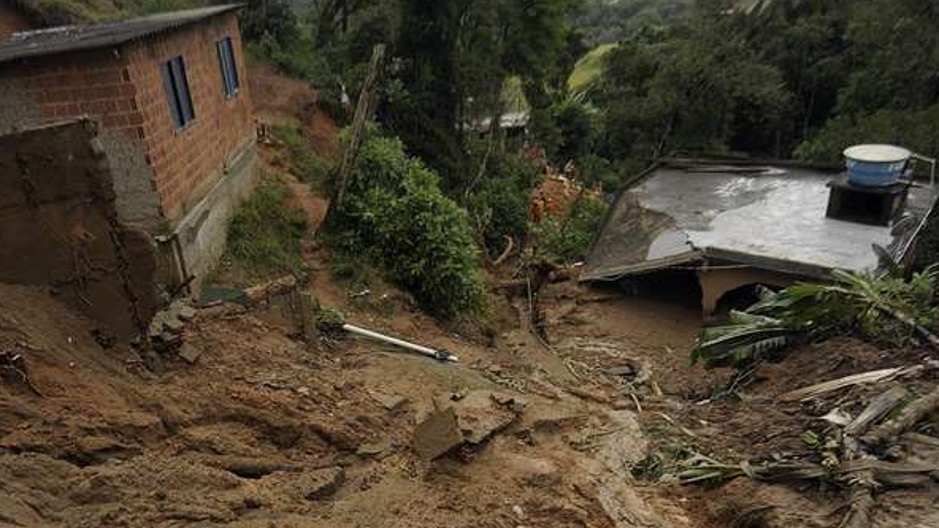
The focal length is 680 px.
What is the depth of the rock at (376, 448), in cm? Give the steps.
Opposite edges: (355, 452), (392, 447)
True size ≈ 33.4 cm
Apparent size = √((392 − 355)² + (452 − 447)²) = 37 px
Distance from the camera = focal length × true size ÷ apparent size = 680 × 33.4 ÷ 37 = 613.8 cm
